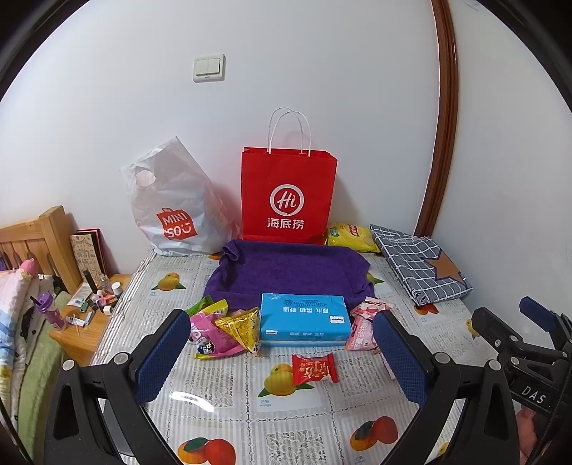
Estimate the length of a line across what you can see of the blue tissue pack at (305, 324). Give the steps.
Physical size ≈ 9.4 cm
Edges: (305, 294), (305, 347)
Apparent size = 347 - 294 = 53 px
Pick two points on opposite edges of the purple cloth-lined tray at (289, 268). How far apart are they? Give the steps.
Physical size ≈ 35.0 cm
Edges: (211, 274), (366, 277)
Apparent size = √((366 - 211)² + (277 - 274)²) = 155 px
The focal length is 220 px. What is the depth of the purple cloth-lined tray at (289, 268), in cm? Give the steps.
Distance = focal length × physical size / apparent size = 220 × 35.0 / 155 = 49.7 cm
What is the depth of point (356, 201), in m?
0.694
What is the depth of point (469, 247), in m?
0.521
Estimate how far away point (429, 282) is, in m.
0.496
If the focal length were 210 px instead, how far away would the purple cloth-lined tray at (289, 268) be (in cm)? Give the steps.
Distance = focal length × physical size / apparent size = 210 × 35.0 / 155 = 47.4 cm
